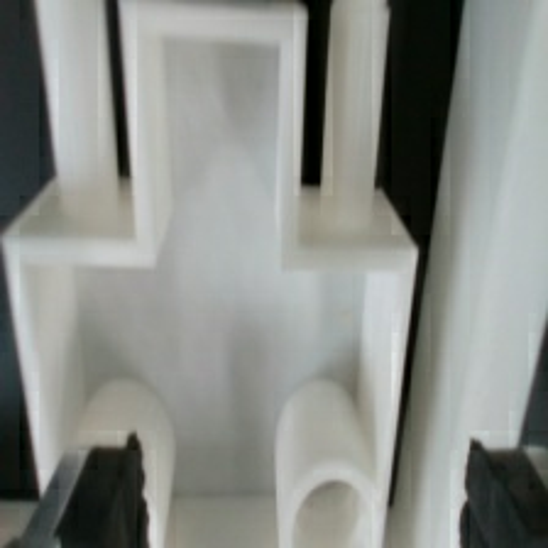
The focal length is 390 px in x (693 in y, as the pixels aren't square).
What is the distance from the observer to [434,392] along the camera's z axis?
12.7 centimetres

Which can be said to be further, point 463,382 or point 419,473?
point 419,473

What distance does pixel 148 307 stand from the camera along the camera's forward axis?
0.124m

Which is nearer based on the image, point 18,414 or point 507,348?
point 507,348

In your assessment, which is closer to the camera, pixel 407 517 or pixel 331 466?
pixel 331 466

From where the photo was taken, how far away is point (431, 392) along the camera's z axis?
129mm

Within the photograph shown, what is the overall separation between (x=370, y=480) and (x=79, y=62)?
101 mm

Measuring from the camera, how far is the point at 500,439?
0.111m

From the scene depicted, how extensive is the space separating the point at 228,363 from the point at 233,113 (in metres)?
0.047

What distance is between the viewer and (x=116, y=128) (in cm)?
11.1

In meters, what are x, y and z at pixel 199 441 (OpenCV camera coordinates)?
(-0.028, 0.034, 0.138)

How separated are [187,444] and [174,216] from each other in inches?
1.90

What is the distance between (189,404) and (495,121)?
0.104 meters

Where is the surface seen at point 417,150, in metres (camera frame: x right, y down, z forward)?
(0.043, -0.021, 0.121)

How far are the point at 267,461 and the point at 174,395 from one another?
3.7cm

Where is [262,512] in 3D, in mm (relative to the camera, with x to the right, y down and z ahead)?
(-5, 49, 140)

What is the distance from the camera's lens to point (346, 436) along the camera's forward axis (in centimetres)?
12.0

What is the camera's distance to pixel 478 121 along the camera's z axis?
10.4cm

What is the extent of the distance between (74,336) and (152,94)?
0.182 feet

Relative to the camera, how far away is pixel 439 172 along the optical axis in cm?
12.3

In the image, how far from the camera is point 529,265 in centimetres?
9.8
